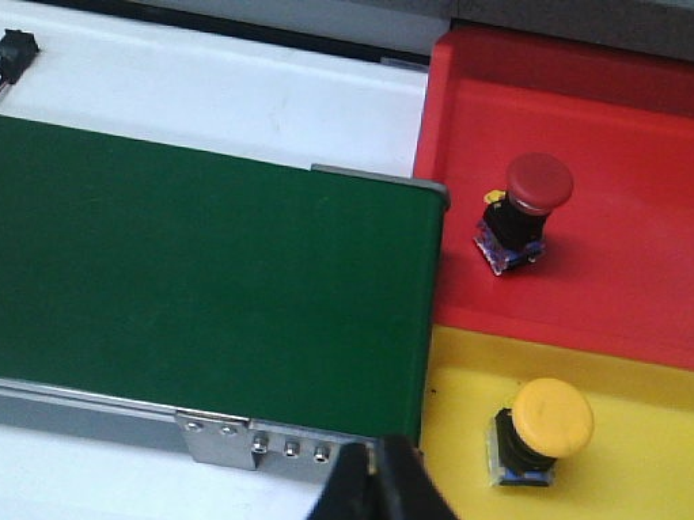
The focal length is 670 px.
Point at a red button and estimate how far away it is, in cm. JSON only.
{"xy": [538, 177], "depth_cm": 37.2}
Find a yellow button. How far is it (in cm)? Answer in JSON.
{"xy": [553, 417], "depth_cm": 31.0}
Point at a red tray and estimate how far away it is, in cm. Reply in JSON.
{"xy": [674, 265], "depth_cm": 44.5}
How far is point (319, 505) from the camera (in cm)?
9.0
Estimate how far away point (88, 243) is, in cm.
33.9
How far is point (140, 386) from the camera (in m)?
0.305
